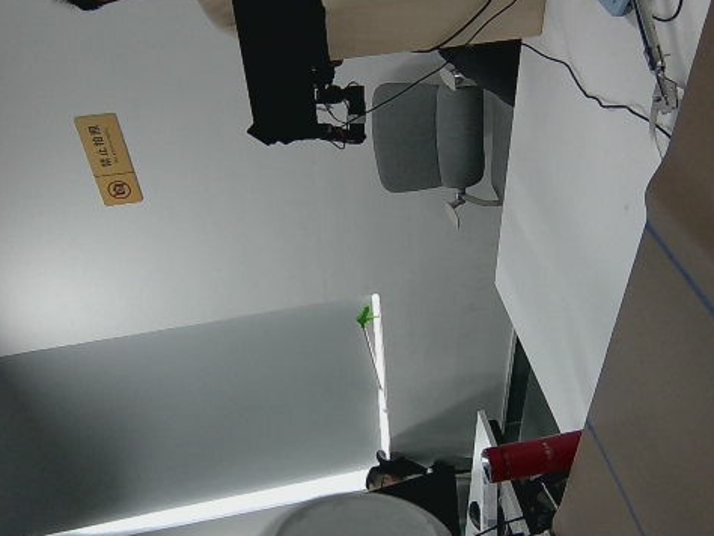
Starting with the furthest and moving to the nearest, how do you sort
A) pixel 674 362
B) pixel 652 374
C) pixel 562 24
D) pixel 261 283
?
1. pixel 261 283
2. pixel 562 24
3. pixel 652 374
4. pixel 674 362

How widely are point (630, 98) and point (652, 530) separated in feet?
1.969

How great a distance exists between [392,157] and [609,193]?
162.1 centimetres

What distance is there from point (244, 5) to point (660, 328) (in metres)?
0.823

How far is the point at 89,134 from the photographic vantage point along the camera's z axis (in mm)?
2657

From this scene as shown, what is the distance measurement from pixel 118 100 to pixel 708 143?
2331mm

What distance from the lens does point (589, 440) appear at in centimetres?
107.0

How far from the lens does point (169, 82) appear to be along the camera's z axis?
257.3 cm

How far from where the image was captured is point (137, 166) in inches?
108.99

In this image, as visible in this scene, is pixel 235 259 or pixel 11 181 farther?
pixel 235 259

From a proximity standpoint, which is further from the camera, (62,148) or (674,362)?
(62,148)

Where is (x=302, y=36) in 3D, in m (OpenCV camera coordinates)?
(-0.094, -0.399, 1.216)

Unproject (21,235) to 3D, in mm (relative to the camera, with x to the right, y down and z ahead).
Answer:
(-1348, -130, 2886)

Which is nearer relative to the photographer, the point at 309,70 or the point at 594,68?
the point at 594,68

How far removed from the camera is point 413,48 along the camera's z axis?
4.162 ft

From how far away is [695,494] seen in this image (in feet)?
2.548

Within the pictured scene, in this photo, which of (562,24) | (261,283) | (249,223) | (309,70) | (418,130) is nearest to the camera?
(562,24)

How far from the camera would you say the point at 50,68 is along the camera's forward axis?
2.479 metres

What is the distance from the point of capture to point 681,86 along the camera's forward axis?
85.7 centimetres

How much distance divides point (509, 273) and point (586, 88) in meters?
0.627

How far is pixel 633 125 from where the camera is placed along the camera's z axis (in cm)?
99.2

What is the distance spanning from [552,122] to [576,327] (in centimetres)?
39.0

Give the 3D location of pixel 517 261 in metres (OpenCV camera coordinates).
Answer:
(0.373, -0.016, 1.602)
